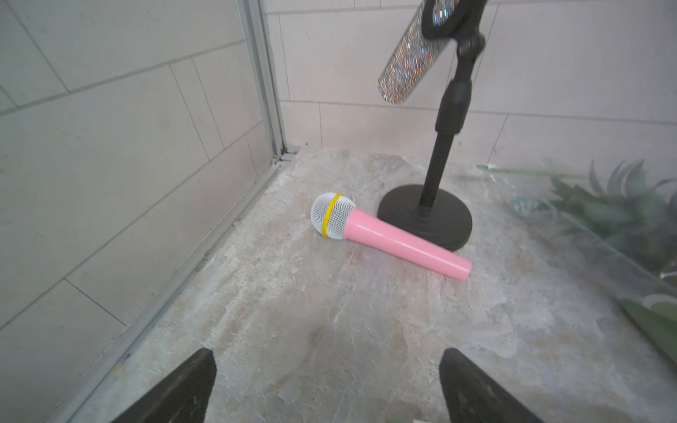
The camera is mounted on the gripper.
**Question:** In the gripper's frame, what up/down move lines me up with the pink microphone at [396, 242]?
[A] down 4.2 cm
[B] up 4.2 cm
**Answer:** A

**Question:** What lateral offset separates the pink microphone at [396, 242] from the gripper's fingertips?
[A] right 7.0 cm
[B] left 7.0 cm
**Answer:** A

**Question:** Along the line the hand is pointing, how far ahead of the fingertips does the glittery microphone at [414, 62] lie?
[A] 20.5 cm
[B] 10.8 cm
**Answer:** A

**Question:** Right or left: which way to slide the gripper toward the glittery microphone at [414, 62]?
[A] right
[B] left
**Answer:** A

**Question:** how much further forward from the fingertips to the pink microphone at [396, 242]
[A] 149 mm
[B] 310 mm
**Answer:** A

